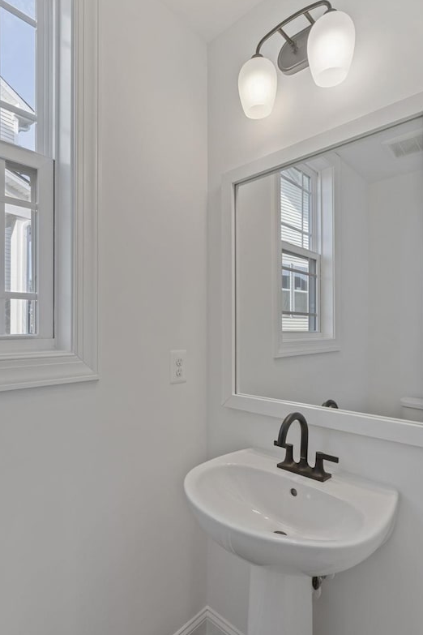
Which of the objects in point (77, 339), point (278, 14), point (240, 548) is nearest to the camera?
point (240, 548)

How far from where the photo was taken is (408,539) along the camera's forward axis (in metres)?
1.01

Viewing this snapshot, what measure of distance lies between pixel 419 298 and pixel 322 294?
29cm

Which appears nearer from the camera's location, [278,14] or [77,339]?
[77,339]

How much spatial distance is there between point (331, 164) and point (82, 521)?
4.43 ft

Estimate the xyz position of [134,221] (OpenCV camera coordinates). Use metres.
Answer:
(-0.27, -0.33, 1.29)

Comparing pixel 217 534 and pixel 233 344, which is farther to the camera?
pixel 233 344

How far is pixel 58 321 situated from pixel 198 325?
0.57 meters

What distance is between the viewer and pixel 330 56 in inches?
41.3

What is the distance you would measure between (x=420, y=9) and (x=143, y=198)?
93 centimetres

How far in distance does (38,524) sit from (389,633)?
101 centimetres

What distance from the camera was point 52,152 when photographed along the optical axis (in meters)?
1.18

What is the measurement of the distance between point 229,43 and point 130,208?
822 millimetres

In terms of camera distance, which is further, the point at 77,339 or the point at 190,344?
the point at 190,344

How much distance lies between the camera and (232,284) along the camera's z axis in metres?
1.47

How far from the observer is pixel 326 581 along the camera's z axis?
1154 mm

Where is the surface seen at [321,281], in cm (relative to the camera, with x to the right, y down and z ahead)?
(36, -12, 124)

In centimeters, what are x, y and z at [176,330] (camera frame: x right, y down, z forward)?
(-14, 5, 143)

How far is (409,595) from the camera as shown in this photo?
1.01 metres

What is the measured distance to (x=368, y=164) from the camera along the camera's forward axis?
1.12m

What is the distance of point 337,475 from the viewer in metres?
1.13

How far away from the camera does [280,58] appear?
4.15 feet

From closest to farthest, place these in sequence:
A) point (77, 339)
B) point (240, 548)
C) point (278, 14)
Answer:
point (240, 548), point (77, 339), point (278, 14)
